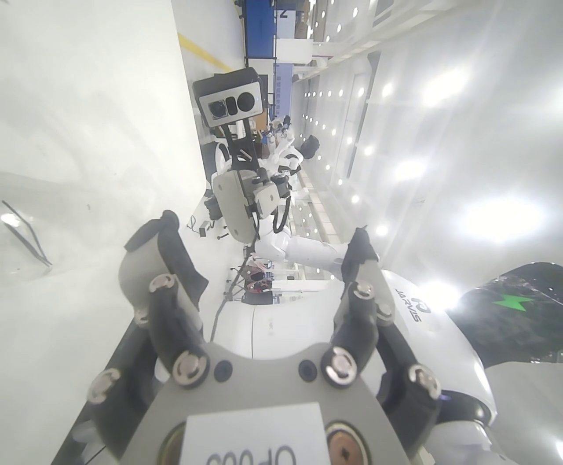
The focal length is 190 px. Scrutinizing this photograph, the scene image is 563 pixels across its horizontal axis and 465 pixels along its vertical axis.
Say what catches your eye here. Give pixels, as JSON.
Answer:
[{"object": "thin black zip tie", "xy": [34, 237]}]

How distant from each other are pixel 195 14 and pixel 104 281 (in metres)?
3.328

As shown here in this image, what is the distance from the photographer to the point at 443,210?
12.917ft

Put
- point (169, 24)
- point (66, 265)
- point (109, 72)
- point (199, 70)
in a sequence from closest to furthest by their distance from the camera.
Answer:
point (66, 265)
point (109, 72)
point (169, 24)
point (199, 70)

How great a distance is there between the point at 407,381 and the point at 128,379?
0.099m

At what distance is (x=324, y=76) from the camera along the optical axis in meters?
6.537

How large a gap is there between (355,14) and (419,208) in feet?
17.786

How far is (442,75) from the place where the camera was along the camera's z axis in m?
3.838

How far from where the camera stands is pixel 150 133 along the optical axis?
1.388ft

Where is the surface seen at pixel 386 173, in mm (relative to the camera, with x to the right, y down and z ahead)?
(2992, -1492, 5072)

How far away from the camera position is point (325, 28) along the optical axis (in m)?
5.388

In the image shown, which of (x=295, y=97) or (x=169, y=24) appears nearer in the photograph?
(x=169, y=24)

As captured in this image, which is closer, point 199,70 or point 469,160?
point 199,70

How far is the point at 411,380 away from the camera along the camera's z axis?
70mm

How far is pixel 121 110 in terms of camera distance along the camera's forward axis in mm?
338

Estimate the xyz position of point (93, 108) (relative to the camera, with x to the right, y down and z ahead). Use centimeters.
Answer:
(-25.7, -17.7, 28.5)

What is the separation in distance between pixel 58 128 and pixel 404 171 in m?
5.708

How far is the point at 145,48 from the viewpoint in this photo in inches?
15.85
